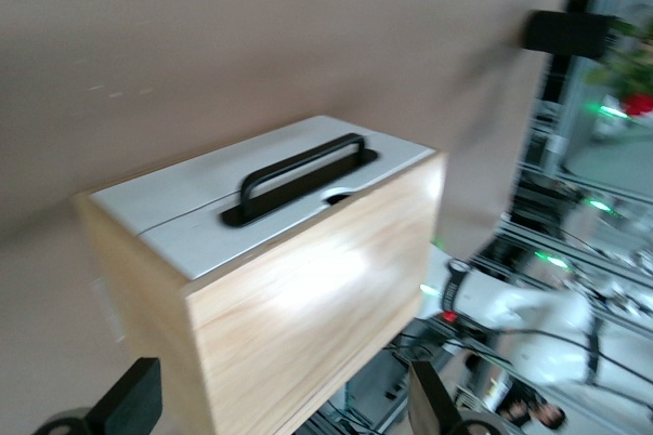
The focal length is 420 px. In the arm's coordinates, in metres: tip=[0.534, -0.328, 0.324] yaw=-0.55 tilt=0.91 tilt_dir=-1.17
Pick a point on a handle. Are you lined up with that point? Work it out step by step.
Handle: pixel (260, 176)
Going straight down, the gripper lands at: (20, 145)
Error right in the picture ≈ 0.132 m
Error up in the picture ≈ -0.027 m
Picture right, in the arm's axes = (cos(yaw), sin(yaw)) = (cos(-0.55), sin(-0.55)) = (0.853, -0.523)
Picture up, in the arm's axes = (-sin(yaw), cos(yaw)) = (0.523, 0.853)
Move = error right · picture right + error up · picture up = 0.132 · (0.853, -0.523) + (-0.027) · (0.523, 0.853) = (0.098, -0.092) m
Target = tip + move = (0.534, -0.328) + (0.098, -0.092) = (0.632, -0.420) m
Distance to move = √(0.098² + (-0.092)²) = 0.134 m
Lined up (within 0.02 m)? 0.134 ≥ 0.02, so no
